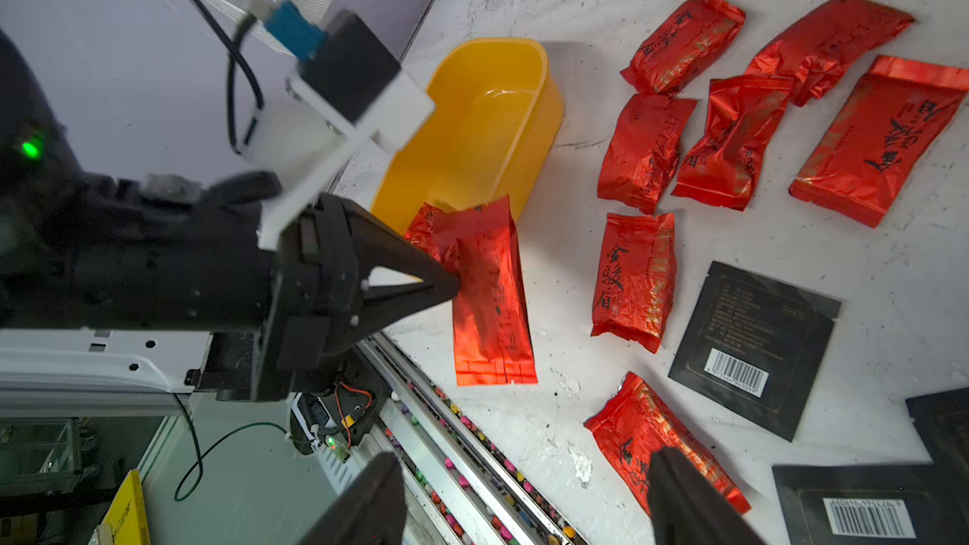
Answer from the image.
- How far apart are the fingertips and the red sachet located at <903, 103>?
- 31.9 centimetres, roughly.
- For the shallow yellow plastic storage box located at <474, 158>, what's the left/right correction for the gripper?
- Roughly 6.1 centimetres left for the shallow yellow plastic storage box located at <474, 158>.
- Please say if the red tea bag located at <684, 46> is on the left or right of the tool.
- Right!
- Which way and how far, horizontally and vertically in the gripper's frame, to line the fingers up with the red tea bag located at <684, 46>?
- To line the gripper up with the red tea bag located at <684, 46> in its own frame, it should move 13.7 centimetres right and 8.6 centimetres up.
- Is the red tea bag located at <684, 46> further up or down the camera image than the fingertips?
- In the camera image, the red tea bag located at <684, 46> appears further up.
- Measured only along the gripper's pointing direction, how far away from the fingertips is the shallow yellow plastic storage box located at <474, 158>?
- 39.4 centimetres more.
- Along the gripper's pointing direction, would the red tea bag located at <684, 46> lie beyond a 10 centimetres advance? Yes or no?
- yes
